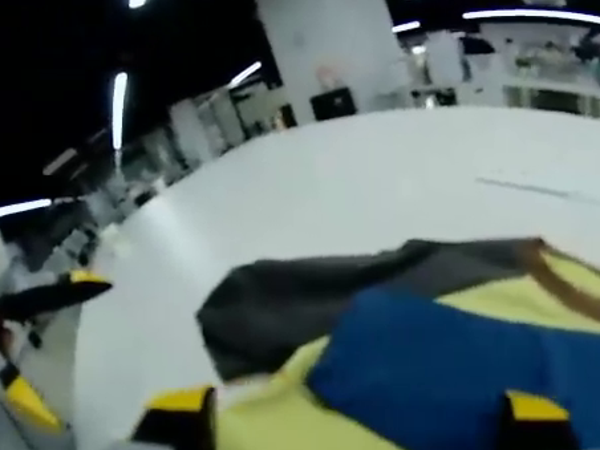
Q: Now find how far pixel (279,65) is from pixel (432,77). I need it in metres. Tell me briefly.
A: Close to 1.74 metres.
Q: Roughly how far is pixel (203,151) from pixel (305,51) in the actual scene? I need it in metres. Tell me briefly.
A: Roughly 3.29 metres.
Q: Identify the one closer to the camera: pixel (305,51) or pixel (185,102). Answer in a sentence.
A: Pixel (305,51) is closer to the camera.
Q: Work out how far pixel (402,441) is from the camera's viewpoint. I need it in metres. Tell me briefly.
A: About 0.10 metres.
Q: Estimate the camera's range to pixel (539,294). I need it in metres. Answer in a sentence.
A: The camera is 0.13 metres from pixel (539,294).
Q: is pixel (432,77) more distant from the lens than pixel (279,65)
A: No.
